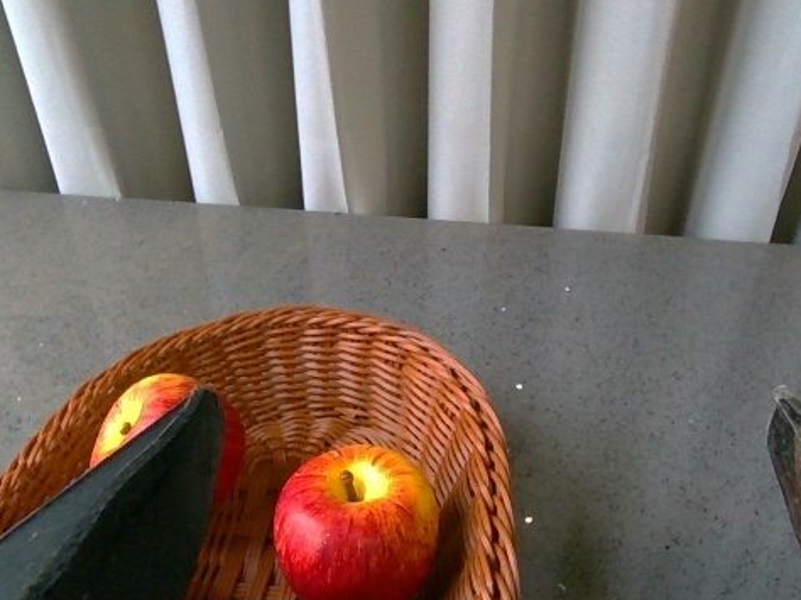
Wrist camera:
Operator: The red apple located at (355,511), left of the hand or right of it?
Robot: left
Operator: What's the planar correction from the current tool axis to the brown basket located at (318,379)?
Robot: left by 3.1 in, then down by 8.2 in
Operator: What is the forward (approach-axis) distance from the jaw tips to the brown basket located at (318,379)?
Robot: ~10.3 in
